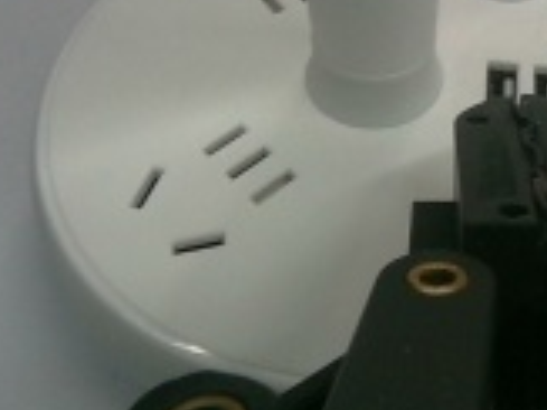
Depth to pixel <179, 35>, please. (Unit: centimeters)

14.3 centimeters

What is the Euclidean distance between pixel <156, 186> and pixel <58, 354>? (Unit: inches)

1.6 inches

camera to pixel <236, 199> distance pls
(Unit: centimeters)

12.1 centimeters

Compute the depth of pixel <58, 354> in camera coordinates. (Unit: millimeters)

147 millimeters

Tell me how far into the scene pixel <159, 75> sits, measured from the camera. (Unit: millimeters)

138 millimeters

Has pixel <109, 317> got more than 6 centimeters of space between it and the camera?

Yep

